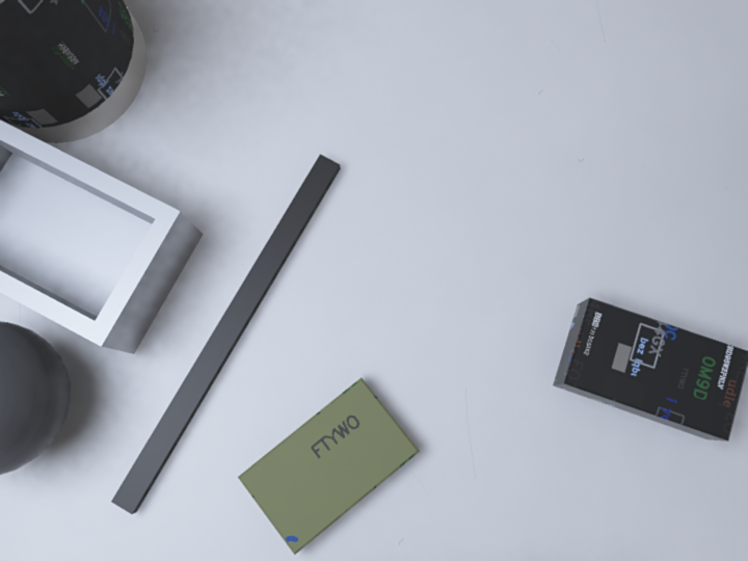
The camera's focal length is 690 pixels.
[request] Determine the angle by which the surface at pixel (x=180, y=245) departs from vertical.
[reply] roughly 0°
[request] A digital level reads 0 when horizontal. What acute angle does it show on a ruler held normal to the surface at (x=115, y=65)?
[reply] roughly 0°
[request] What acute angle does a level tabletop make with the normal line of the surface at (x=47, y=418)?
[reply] roughly 13°
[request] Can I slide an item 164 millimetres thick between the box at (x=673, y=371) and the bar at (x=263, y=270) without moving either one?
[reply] no
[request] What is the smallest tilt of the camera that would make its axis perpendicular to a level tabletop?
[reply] roughly 11°
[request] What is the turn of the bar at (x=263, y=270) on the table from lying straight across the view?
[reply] roughly 61°
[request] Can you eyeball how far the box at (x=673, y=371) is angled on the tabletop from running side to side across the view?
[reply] roughly 19°
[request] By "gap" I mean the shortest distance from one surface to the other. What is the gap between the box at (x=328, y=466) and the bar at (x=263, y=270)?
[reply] roughly 26 millimetres
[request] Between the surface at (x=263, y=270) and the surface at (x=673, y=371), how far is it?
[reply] roughly 150 millimetres
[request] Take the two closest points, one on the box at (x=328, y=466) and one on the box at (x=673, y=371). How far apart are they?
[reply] roughly 54 millimetres
